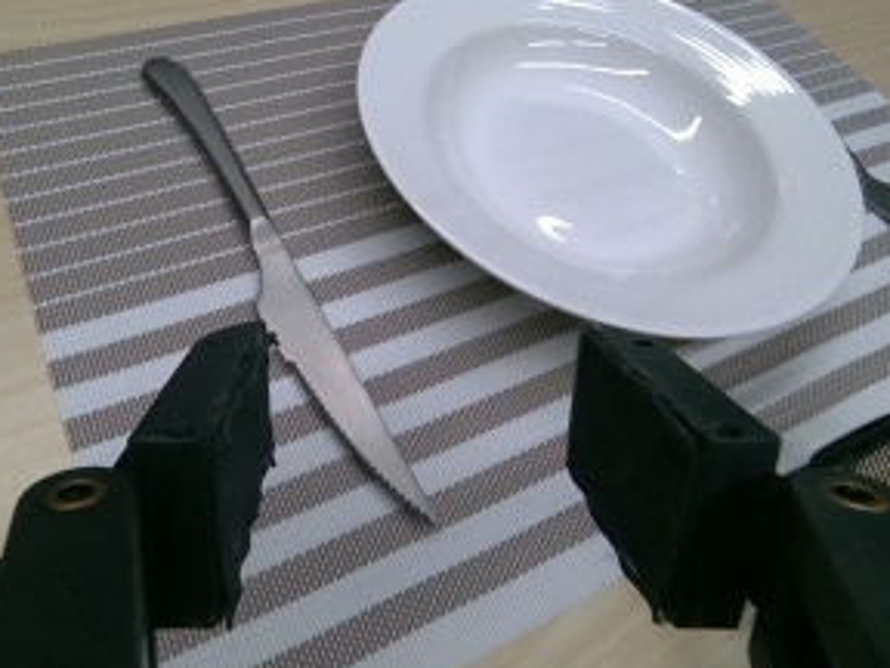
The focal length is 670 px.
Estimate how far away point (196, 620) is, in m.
0.080
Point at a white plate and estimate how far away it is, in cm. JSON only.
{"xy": [607, 149], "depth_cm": 30.6}
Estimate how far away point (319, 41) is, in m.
0.329
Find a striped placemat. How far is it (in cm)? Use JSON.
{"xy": [384, 601], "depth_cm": 19.8}
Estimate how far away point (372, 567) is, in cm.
20.2
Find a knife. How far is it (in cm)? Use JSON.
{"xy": [310, 351], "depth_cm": 23.4}
